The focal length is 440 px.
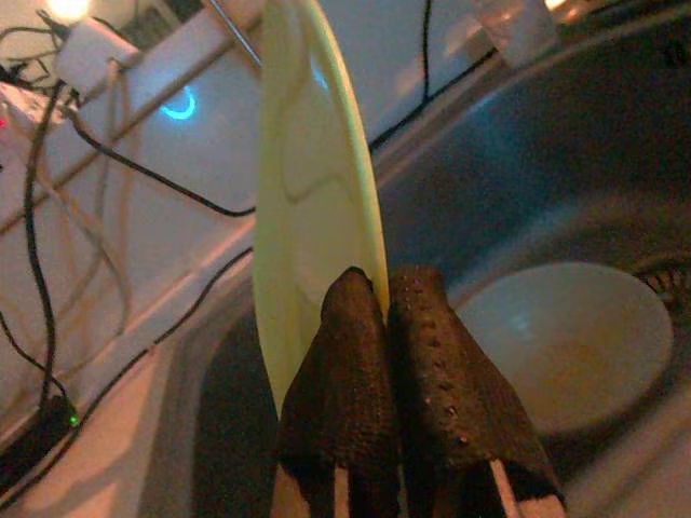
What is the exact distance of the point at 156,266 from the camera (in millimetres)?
511

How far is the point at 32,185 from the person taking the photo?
1.386ft

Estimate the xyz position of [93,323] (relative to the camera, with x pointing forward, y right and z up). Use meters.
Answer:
(0.507, -0.297, -0.074)

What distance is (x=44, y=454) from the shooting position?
18.30 inches

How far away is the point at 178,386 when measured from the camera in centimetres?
37.7

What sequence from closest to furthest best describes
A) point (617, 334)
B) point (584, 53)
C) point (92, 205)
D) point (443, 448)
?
point (443, 448)
point (617, 334)
point (584, 53)
point (92, 205)

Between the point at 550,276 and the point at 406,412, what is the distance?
13.99 inches

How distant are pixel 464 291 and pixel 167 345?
1.093 feet

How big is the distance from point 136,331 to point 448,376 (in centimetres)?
52.9

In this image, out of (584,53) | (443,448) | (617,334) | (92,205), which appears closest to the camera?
(443,448)

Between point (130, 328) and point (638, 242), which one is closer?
point (638, 242)

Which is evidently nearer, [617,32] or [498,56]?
[617,32]

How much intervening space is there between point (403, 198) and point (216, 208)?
193 millimetres

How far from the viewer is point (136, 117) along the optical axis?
0.455m

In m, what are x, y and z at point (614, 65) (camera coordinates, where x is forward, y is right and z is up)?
(0.372, 0.230, 0.168)

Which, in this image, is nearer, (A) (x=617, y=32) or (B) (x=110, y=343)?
(A) (x=617, y=32)

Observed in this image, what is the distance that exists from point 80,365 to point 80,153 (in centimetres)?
24.7

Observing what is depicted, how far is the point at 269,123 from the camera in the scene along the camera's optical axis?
17.4 centimetres

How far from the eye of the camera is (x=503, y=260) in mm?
486

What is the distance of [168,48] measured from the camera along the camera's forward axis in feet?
1.442

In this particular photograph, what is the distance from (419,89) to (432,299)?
1.706 ft

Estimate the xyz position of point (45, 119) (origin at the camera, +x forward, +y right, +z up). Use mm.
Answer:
(431, -301, 140)

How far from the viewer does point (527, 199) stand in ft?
1.564
